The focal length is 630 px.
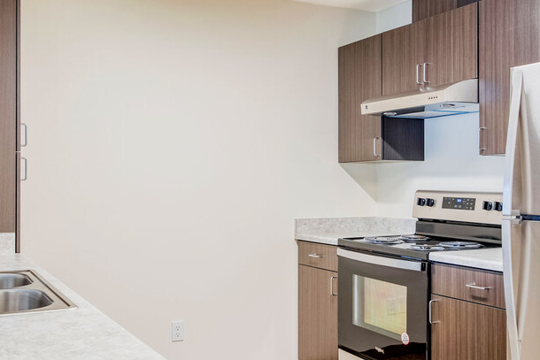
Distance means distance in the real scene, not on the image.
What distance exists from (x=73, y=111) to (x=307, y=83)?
1.53m

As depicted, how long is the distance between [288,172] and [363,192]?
0.59 meters

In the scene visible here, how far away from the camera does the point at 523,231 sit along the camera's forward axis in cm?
216

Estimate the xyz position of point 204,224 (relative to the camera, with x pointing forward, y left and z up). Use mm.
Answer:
(3768, 392, -267)

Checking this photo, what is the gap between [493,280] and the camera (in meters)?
2.58

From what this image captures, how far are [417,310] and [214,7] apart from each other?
2.14m

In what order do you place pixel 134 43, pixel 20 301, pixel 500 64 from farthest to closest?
pixel 134 43 > pixel 500 64 > pixel 20 301

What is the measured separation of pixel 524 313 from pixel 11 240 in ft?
7.03

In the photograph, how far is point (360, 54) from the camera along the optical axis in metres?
3.98

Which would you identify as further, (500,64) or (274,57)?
(274,57)

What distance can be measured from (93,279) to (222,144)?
1.09 meters

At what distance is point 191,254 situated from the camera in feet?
12.2

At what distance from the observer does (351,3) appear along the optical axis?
4.17 m

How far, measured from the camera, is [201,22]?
3776mm

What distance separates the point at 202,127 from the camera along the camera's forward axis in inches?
148

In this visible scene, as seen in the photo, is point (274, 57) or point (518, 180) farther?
point (274, 57)

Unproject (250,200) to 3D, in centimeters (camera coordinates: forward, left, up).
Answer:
(391, 12, -13)

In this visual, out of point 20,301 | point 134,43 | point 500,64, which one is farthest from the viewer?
point 134,43

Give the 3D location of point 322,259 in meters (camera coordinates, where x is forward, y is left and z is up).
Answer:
(3.80, -0.32, -0.49)

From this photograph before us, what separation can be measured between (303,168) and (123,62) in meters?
1.32

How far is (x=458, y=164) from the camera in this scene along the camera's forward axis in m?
3.61

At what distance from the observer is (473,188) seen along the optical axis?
3.49m

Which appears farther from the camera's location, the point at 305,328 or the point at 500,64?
the point at 305,328
